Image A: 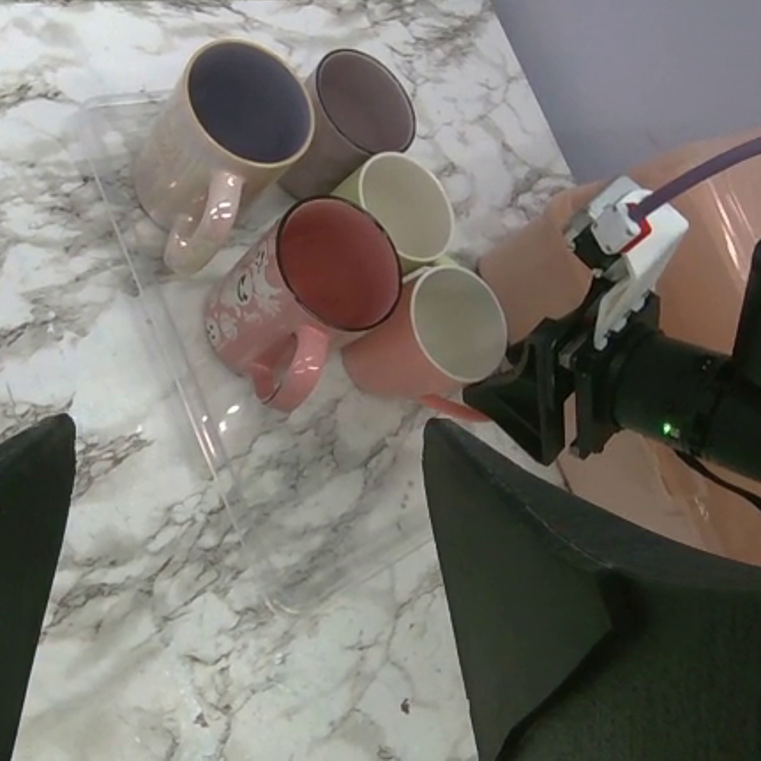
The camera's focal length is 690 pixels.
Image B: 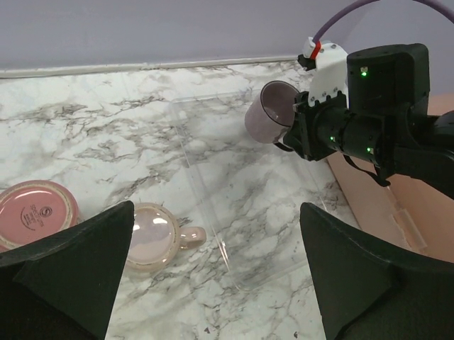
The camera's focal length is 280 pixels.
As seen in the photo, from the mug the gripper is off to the right.
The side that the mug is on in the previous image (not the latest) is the left.
